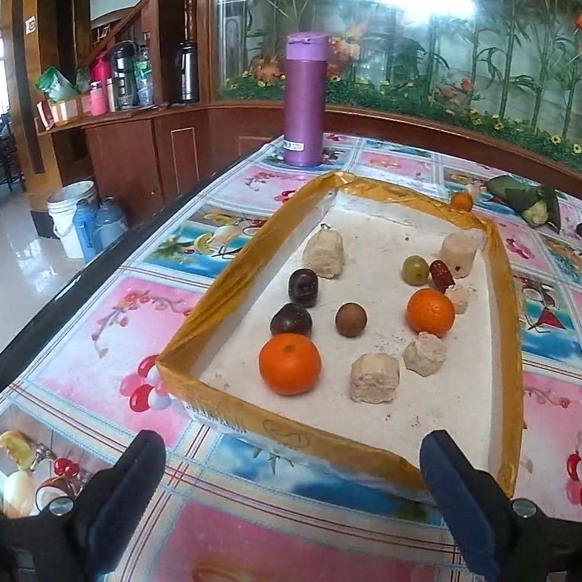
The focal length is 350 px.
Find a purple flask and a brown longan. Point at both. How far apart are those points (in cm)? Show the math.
Purple flask: at (306, 108), depth ≈ 43.6 cm
Brown longan: at (351, 319), depth ≈ 22.5 cm
Gap in the image plane ≈ 32.7 cm
Depth gap = 43.6 − 22.5 = 21.1 cm
Distance = √(gap in the image plane² + depth gap²) = √(32.7² + 21.1²) = 38.9 cm
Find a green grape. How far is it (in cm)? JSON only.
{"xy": [415, 270], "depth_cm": 27.2}
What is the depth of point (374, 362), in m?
0.187
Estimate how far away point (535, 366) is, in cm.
22.4
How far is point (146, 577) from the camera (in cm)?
12.0
